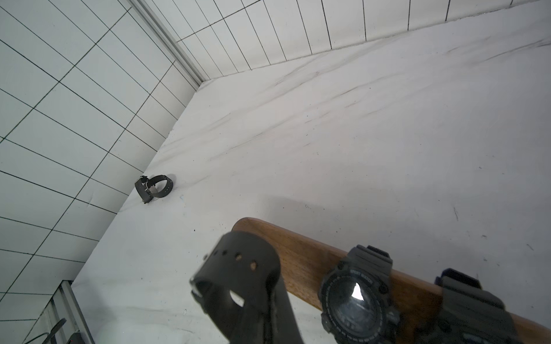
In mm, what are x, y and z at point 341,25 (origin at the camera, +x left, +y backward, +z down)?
(-144, -439, -301)

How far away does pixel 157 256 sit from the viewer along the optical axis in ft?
1.29

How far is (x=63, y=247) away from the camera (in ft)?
1.65

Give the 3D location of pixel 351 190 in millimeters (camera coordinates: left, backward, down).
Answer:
(-106, -279, 24)

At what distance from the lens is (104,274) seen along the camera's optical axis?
44.4 centimetres

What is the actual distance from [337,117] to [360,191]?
0.14m

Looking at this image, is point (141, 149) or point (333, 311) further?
point (141, 149)

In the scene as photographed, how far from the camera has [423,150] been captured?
0.858ft

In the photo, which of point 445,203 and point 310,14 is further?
point 310,14

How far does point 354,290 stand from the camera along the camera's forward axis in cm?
14.3

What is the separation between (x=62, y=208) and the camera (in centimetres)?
49.4

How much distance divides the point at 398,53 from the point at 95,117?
0.76 meters

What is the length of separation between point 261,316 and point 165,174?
0.57m

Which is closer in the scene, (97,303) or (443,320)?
(443,320)

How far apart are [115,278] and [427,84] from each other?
0.69 metres

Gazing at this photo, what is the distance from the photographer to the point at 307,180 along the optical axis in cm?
31.8

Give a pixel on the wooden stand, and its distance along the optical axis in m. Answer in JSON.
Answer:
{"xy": [300, 255], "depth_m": 0.184}

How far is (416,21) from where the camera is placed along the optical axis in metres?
0.39
